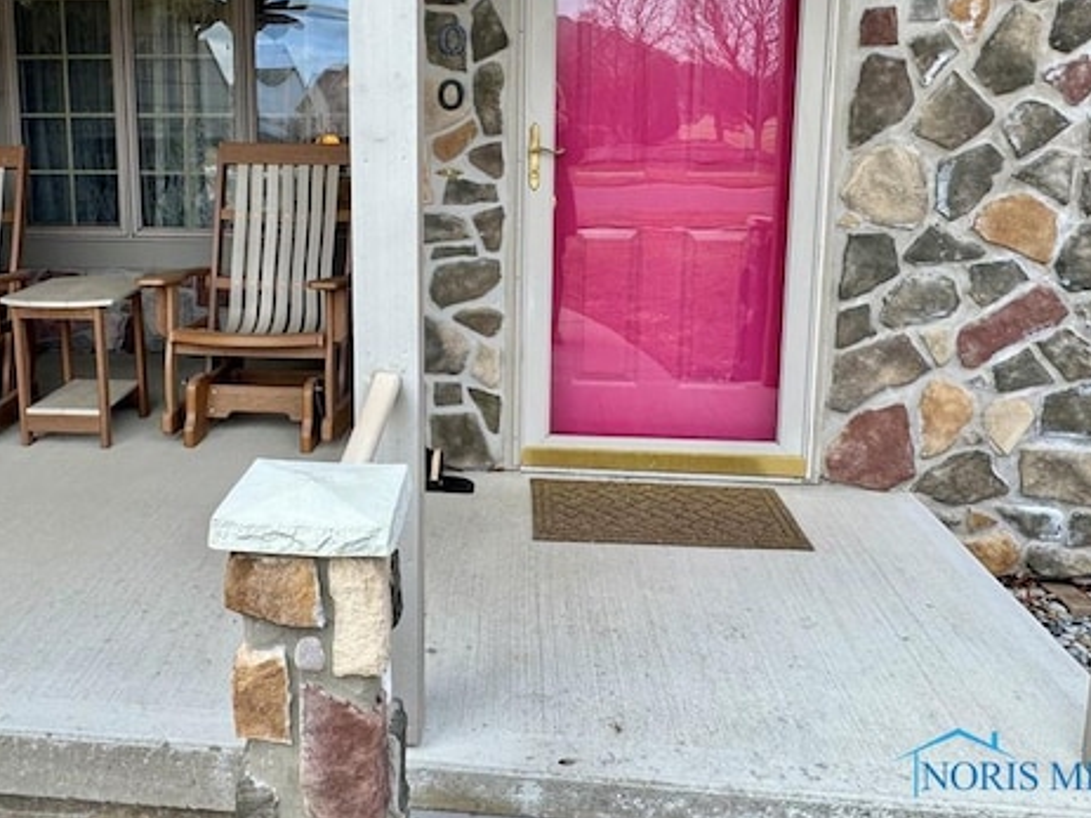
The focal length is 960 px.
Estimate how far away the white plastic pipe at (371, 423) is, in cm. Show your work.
Edges: (391, 371), (356, 464)
Actual span ≈ 17.0 cm
Span in the image = sqrt((391 - 356)^2 + (464 - 371)^2) = 99 px
Distance from the camera = focal length * actual span / span in the image = 960 * 17.0 / 99 = 164.8 cm
